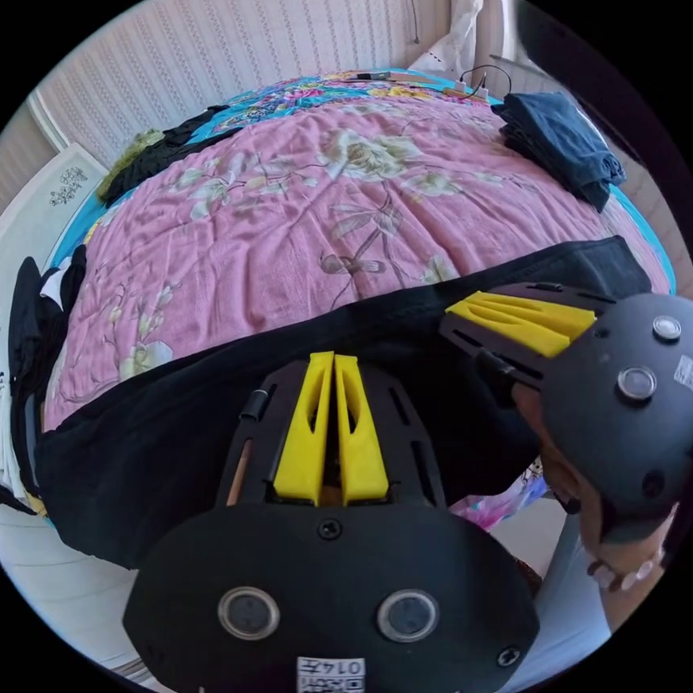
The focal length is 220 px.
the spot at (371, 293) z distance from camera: 22cm
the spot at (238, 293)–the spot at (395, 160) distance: 34cm
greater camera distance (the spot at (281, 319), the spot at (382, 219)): The spot at (382, 219)
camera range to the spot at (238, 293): 23cm
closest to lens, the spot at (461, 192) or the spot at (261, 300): The spot at (261, 300)
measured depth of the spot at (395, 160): 31cm
